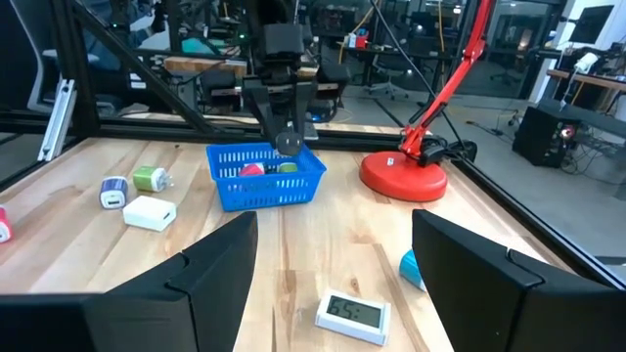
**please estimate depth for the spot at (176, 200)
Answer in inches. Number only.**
17.3

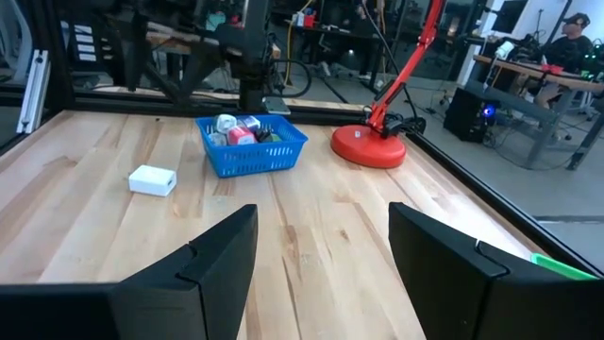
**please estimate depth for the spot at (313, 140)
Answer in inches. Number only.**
24.8

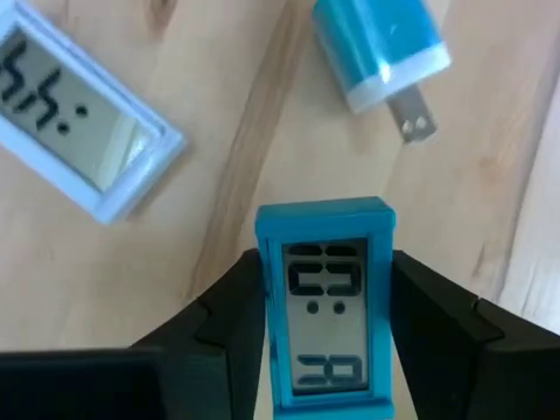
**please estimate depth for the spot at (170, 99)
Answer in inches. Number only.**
5.0

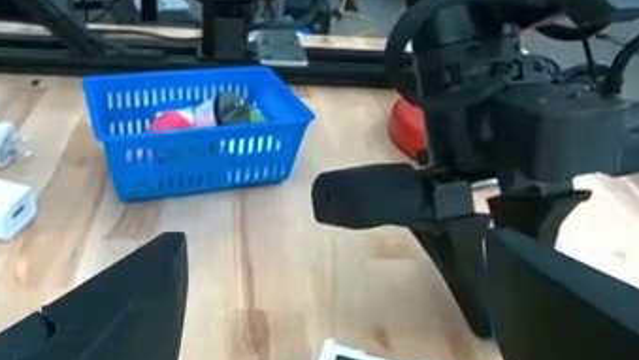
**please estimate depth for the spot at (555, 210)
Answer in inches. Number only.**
13.0

